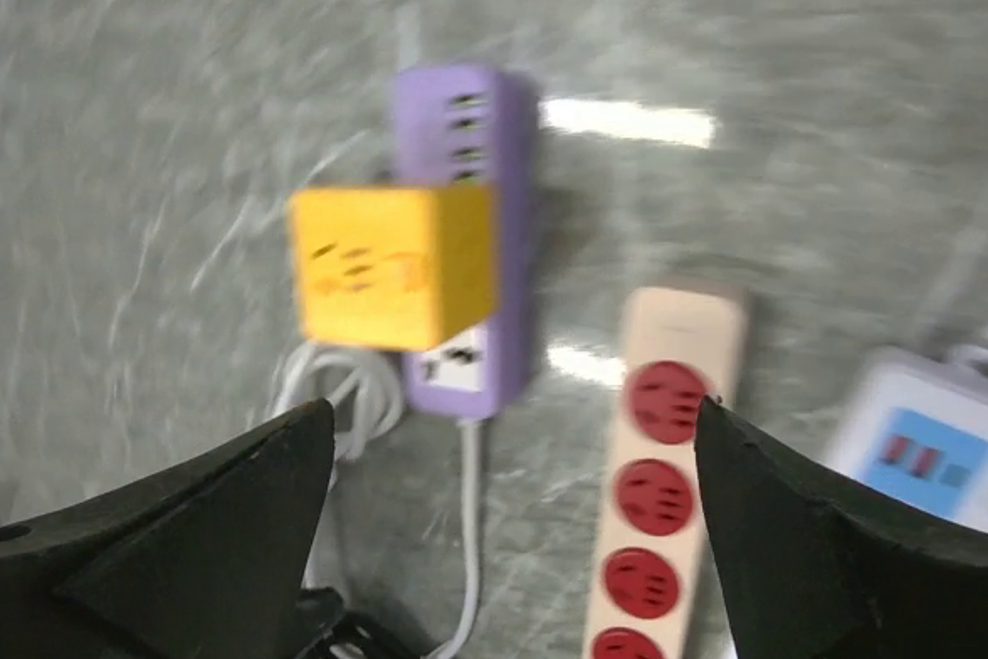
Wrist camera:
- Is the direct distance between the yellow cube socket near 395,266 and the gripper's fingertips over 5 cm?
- Yes.
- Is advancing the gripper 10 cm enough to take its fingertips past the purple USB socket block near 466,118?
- No.
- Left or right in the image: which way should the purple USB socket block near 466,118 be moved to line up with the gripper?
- Right.
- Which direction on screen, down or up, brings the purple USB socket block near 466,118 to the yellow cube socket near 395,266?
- Down.
